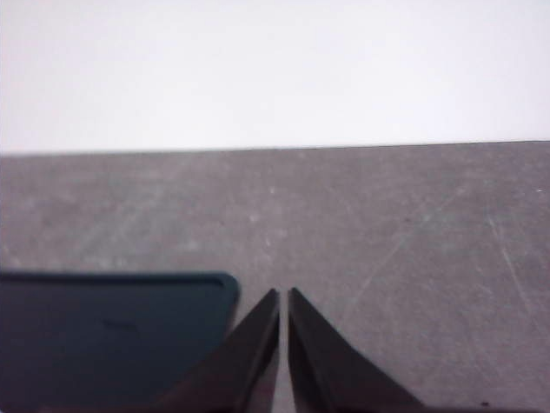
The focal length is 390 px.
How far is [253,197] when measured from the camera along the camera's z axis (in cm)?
55.4

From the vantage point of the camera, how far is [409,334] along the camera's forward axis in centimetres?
30.9

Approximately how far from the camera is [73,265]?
419 mm

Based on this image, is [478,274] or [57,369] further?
[478,274]

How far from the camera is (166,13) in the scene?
659 millimetres

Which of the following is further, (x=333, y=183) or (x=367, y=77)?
(x=367, y=77)

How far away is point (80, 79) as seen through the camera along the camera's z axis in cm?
72.1

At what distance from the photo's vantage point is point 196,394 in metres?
0.07

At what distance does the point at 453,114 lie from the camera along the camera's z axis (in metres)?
0.69

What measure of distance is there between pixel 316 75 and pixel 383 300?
1.499ft

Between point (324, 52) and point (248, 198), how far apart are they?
29.8cm

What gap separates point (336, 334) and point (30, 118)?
0.85 m

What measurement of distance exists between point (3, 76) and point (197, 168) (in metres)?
0.41

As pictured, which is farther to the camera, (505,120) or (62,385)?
(505,120)

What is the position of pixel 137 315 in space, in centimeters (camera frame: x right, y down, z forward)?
(-11.6, 9.2, 33.6)

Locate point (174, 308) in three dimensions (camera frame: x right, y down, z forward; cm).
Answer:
(-8.7, 8.8, 34.3)

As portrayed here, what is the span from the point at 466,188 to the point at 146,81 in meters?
0.56

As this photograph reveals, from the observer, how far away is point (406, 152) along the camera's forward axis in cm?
68.6

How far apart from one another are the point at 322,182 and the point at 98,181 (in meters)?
0.36

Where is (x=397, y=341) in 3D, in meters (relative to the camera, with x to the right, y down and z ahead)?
(0.095, 0.104, 0.303)

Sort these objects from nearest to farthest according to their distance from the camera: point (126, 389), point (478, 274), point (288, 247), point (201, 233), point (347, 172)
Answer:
point (126, 389), point (478, 274), point (288, 247), point (201, 233), point (347, 172)

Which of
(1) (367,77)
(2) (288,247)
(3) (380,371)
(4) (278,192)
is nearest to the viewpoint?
(3) (380,371)

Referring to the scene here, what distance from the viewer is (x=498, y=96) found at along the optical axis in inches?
26.33
